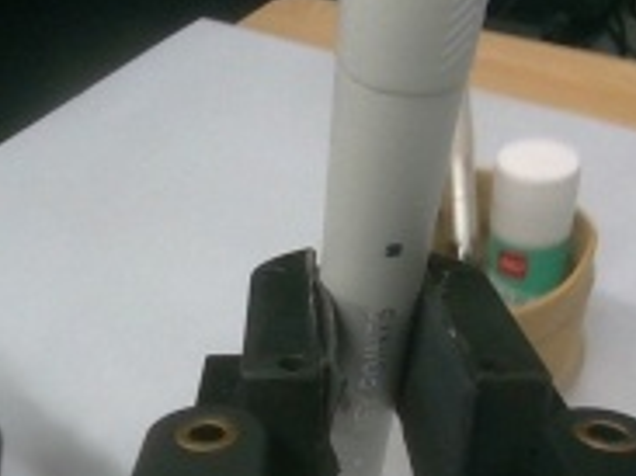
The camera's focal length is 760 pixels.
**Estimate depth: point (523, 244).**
Around 9.5 inches

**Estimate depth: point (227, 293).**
Around 14.5 inches

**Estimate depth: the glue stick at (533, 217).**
Around 9.3 inches

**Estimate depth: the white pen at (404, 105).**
Around 3.0 inches

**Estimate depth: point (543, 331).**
Around 9.5 inches

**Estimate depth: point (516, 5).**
Around 62.2 inches

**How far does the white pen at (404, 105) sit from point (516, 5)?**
Around 63.8 inches

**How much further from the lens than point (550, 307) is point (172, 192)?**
Around 8.0 inches

